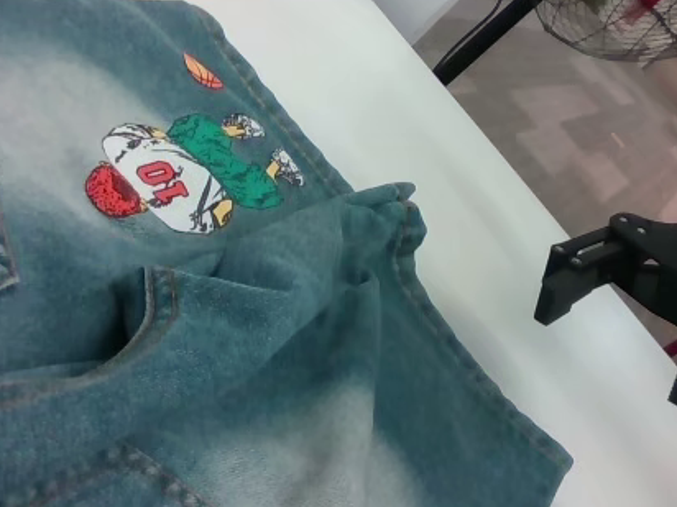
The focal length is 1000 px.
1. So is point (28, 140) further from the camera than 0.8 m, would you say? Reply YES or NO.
NO.
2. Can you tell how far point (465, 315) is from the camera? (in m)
0.593 m.
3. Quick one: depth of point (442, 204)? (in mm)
690 mm.
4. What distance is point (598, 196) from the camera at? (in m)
3.988 m.
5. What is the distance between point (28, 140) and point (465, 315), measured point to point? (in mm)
309 mm.
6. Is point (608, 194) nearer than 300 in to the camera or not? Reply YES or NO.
YES.
